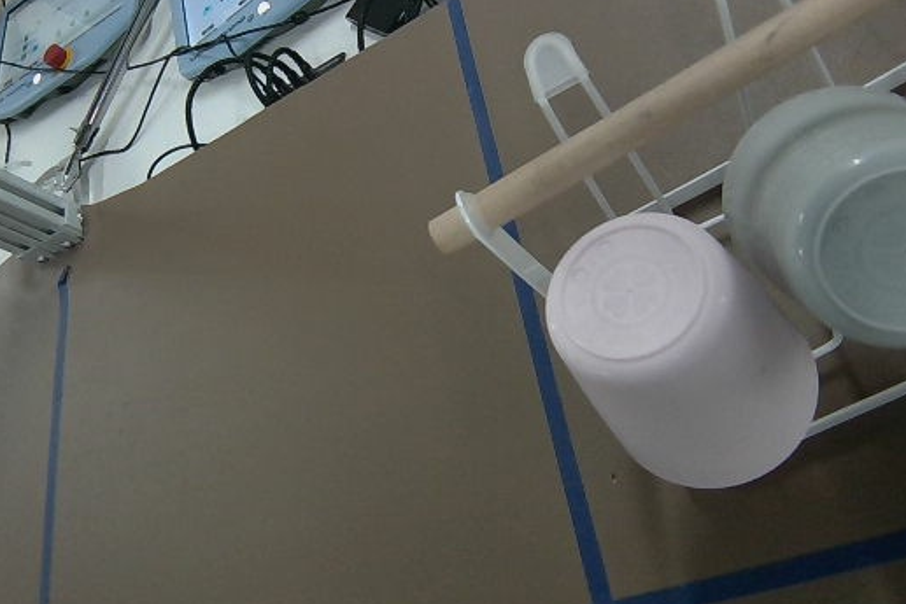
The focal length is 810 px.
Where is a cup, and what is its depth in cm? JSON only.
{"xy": [672, 340], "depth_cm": 22.6}
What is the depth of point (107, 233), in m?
0.684
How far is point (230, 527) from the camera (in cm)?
49.6
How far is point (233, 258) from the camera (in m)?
0.588
